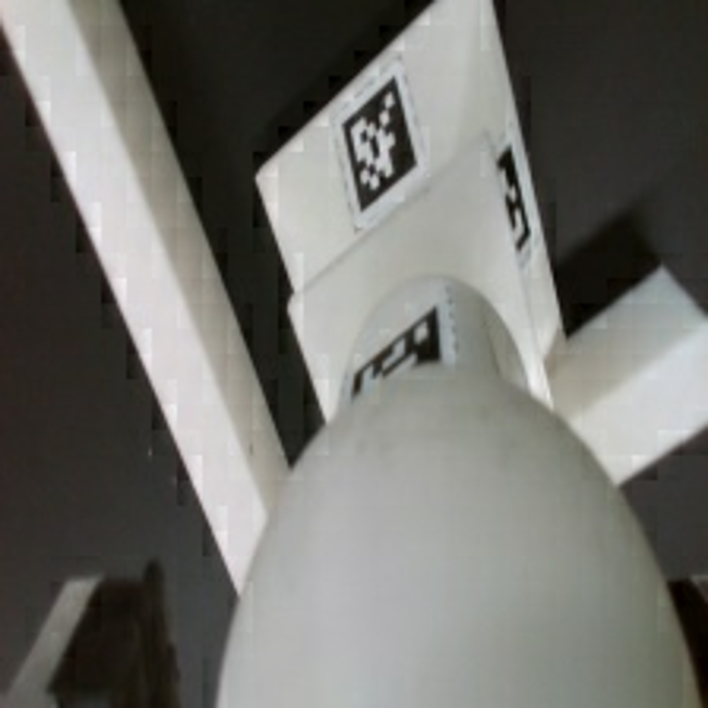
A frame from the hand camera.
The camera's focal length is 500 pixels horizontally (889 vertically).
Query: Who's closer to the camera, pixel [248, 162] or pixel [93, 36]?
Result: pixel [93, 36]
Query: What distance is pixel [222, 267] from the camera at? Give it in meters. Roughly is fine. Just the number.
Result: 0.19
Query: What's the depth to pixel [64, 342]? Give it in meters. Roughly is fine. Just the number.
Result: 0.20
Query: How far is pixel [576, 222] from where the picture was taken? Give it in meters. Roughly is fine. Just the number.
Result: 0.18
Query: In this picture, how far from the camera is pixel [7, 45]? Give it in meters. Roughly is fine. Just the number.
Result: 0.18
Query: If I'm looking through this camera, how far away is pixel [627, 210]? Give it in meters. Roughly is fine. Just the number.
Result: 0.18
